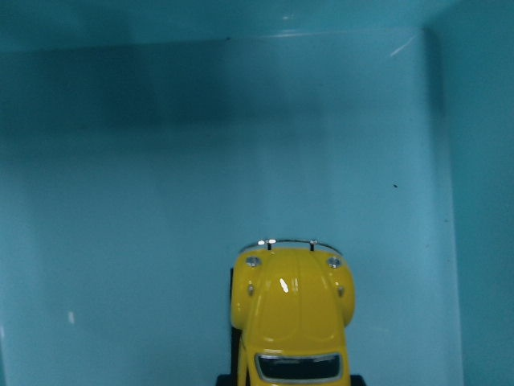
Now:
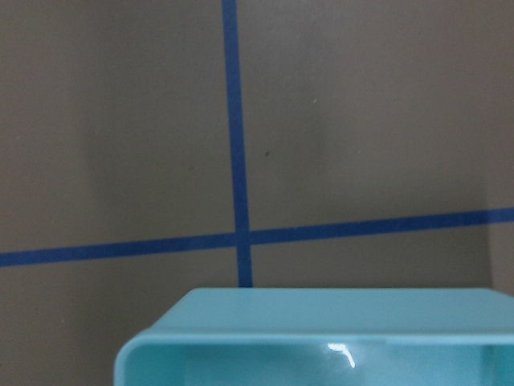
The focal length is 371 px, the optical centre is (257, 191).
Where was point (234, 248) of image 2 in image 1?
out of view
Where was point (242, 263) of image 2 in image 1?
out of view
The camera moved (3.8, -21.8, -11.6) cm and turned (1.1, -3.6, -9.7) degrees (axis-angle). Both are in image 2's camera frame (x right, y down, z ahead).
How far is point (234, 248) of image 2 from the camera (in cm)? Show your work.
In image 1: out of view, so can't triangulate
Depth by eye ≈ 28.8 cm
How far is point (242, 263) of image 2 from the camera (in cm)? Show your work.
In image 1: out of view, so can't triangulate
Depth by eye ≈ 28.9 cm
